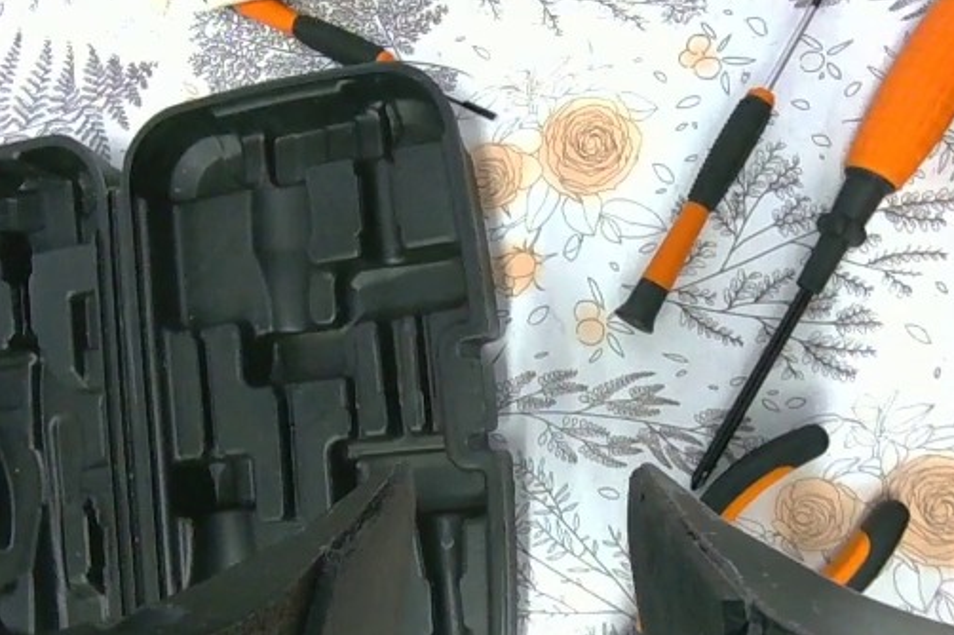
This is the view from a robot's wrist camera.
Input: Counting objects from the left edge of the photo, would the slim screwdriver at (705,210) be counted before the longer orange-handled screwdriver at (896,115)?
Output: yes
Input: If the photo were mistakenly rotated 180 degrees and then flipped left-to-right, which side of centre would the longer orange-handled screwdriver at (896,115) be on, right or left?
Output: right
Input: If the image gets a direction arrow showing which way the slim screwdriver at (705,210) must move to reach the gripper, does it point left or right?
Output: left
